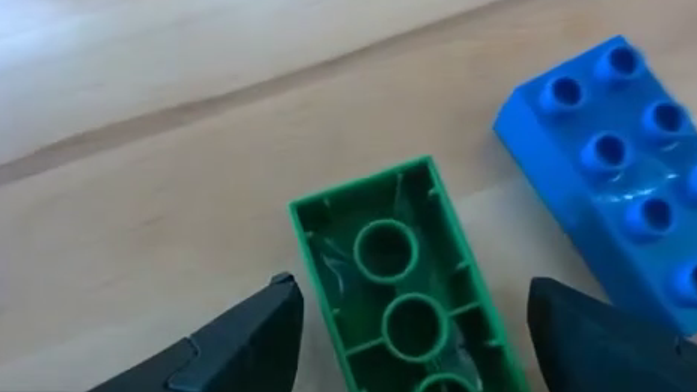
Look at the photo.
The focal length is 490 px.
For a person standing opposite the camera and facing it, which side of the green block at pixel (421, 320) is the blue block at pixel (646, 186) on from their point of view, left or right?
Left
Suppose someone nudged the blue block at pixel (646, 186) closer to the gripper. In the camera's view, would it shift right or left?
Left
